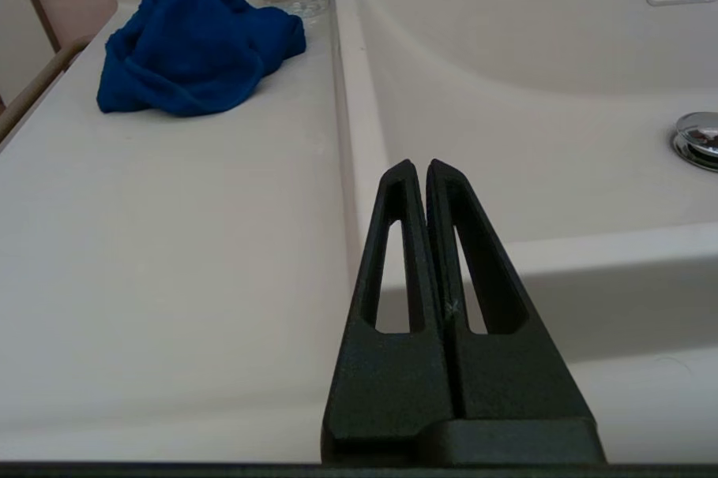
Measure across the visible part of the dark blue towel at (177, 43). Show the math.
Actual size ≈ 9.1 cm
Opposite edges: (139, 8), (242, 101)
Size in pixels = √((242 − 139)² + (101 − 8)²) = 139 px
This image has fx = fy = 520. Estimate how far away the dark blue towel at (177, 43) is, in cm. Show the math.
Distance from the camera = focal length × actual size ÷ size in pixels = 520 × 9.1 ÷ 139 = 34.0 cm
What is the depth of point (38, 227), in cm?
27.1
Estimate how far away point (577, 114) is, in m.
0.46
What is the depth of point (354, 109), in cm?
24.5
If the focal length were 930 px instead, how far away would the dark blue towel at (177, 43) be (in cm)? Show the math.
Distance from the camera = focal length × actual size ÷ size in pixels = 930 × 9.1 ÷ 139 = 60.9 cm
